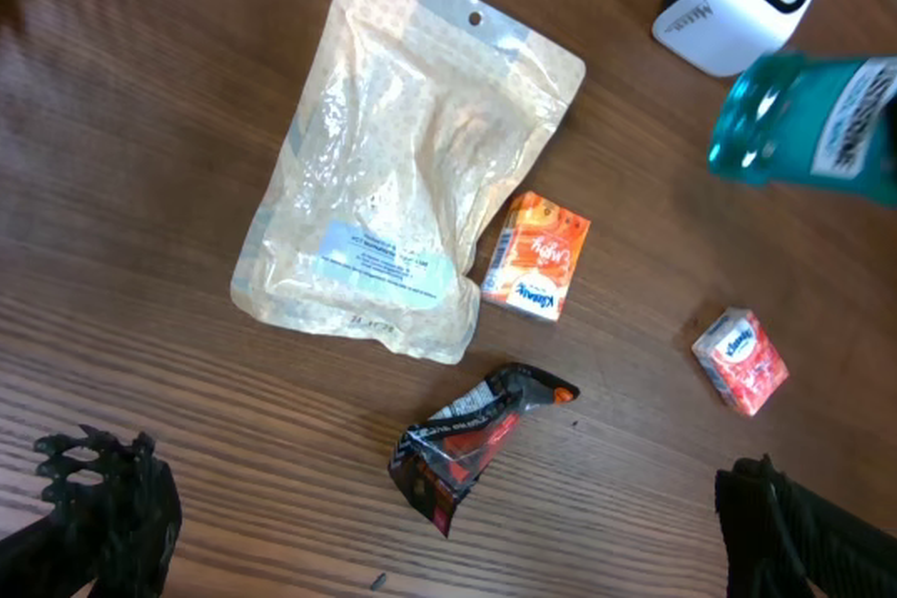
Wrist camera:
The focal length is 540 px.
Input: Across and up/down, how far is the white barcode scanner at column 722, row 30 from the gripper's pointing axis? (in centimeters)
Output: 19.3 centimeters right, then 7.5 centimeters up
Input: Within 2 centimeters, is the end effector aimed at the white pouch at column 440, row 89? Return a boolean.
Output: false
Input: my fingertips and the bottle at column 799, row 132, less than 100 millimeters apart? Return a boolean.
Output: false
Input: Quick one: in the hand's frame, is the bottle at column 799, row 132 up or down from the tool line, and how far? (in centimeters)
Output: 2.5 centimeters up
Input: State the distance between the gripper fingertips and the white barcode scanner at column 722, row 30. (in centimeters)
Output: about 41.7 centimeters
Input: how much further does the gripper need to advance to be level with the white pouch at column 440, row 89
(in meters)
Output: about 0.271 meters
